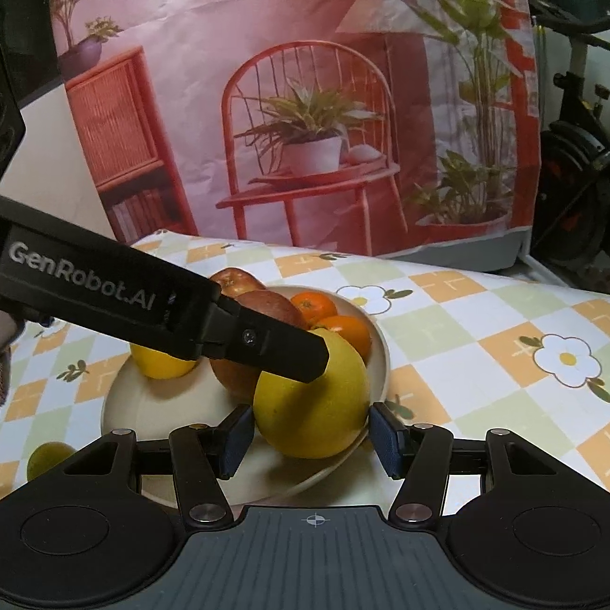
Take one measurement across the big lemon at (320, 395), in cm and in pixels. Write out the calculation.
Real size ≈ 5.1 cm
Endpoints: (268, 441), (362, 360)
Apparent size = √((362 - 268)² + (441 - 360)²) = 124 px
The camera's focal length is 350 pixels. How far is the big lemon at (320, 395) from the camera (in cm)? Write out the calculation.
Depth = focal length · real size / apparent size = 350 · 5.1 / 124 = 14.4 cm
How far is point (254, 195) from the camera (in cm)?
80.2
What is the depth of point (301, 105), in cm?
68.9
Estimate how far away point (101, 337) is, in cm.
33.9
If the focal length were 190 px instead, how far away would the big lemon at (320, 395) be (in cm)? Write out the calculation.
Depth = focal length · real size / apparent size = 190 · 5.1 / 124 = 7.8 cm
